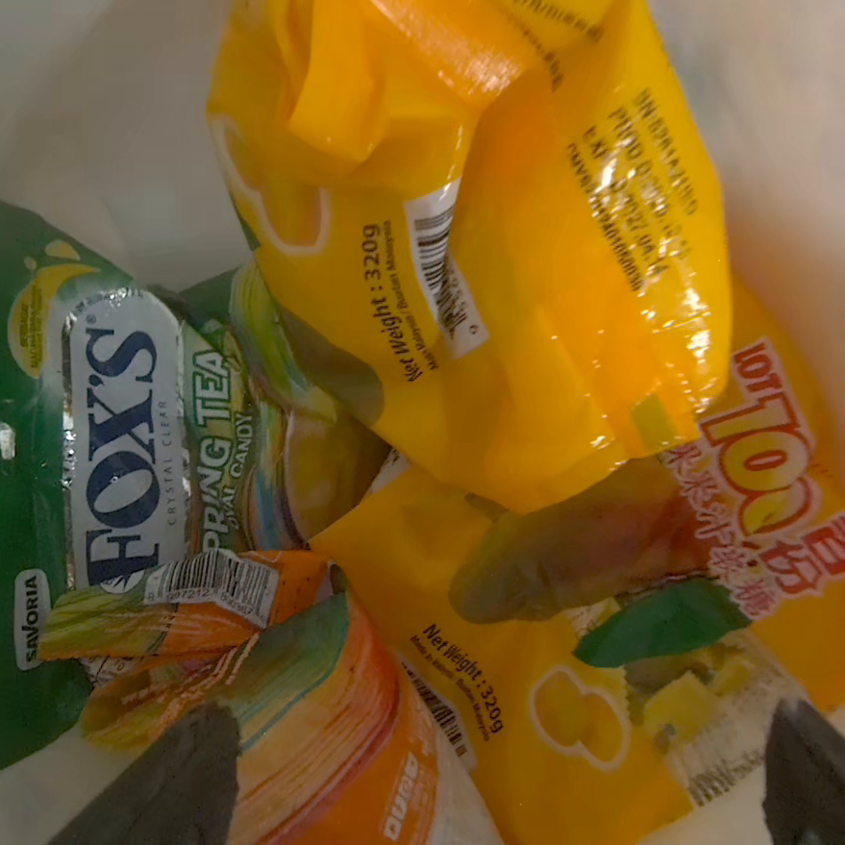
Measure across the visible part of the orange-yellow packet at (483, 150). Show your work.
Physical size ≈ 10.0 cm
Edge pixels: (254, 244), (673, 74)
Size in the image = √((673 - 254)² + (244 - 74)²) = 452 px
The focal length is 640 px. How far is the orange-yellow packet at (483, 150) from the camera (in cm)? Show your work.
Distance from the camera = focal length × physical size / size in the image = 640 × 10.0 / 452 = 14.2 cm
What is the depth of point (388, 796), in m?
0.140
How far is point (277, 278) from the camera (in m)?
0.158
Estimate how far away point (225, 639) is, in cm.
16.8
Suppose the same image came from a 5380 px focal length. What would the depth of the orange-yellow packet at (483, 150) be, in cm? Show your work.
Distance from the camera = focal length × physical size / size in the image = 5380 × 10.0 / 452 = 119.0 cm
